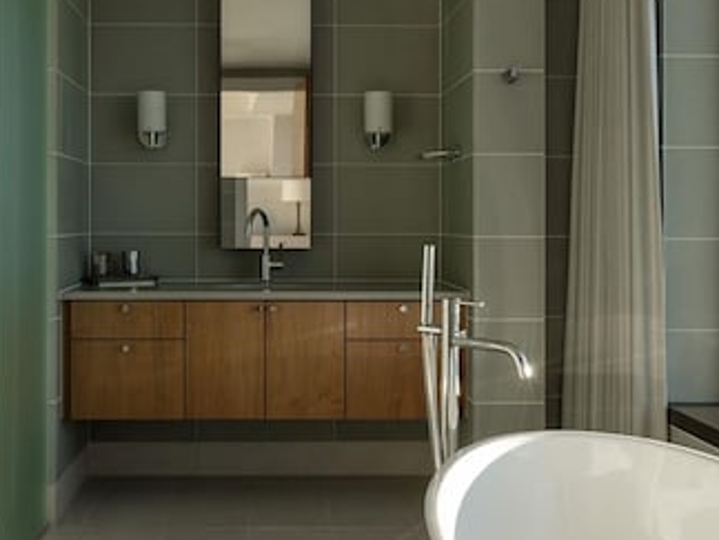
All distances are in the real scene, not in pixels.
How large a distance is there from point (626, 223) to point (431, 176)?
113 cm

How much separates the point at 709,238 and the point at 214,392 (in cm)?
191

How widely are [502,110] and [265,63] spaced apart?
43.4 inches

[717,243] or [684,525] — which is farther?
[717,243]

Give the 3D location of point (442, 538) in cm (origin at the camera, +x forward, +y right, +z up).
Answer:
(188, 15, -50)

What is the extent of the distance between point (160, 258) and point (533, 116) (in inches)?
67.3

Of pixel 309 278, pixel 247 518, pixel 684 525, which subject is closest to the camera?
pixel 684 525

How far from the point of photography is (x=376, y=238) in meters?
4.46

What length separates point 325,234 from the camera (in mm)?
4434

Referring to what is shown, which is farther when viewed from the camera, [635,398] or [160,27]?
[160,27]

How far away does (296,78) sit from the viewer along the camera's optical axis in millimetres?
4306

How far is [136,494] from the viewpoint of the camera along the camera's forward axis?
4062 millimetres

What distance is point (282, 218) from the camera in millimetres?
4331

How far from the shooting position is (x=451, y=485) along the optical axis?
2.22 meters

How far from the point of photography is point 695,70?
12.1ft

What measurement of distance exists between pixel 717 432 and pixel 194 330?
1865 mm

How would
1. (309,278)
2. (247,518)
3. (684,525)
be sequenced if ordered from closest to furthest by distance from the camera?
(684,525) → (247,518) → (309,278)

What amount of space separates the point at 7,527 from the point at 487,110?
224 centimetres

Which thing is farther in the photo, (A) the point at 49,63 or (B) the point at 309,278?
(B) the point at 309,278

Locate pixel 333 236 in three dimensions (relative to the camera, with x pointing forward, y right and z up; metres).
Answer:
(4.44, -0.12, 0.15)

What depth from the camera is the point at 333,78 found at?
4.40 meters

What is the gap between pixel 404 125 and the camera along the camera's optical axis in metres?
4.43

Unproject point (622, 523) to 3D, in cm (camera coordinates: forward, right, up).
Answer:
(245, 62, -60)
